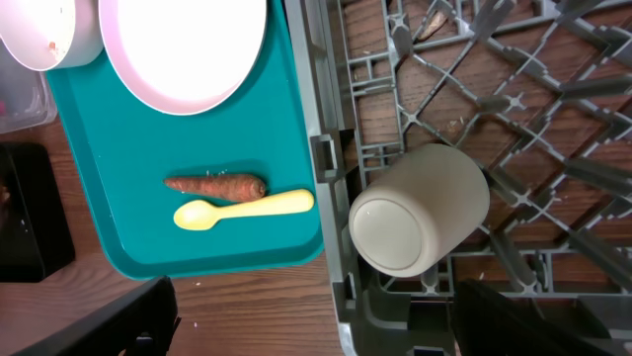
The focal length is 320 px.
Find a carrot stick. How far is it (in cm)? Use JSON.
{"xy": [240, 188], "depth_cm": 30.3}
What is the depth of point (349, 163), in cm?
28.0
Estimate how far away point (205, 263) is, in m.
0.360
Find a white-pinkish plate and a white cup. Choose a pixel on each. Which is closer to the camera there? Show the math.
White-pinkish plate: at (183, 44), depth ≈ 31.8 cm
White cup: at (418, 212), depth ≈ 16.6 cm
Compare the depths: 16.6 < 31.8
Closer: white cup
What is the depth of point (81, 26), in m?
0.310
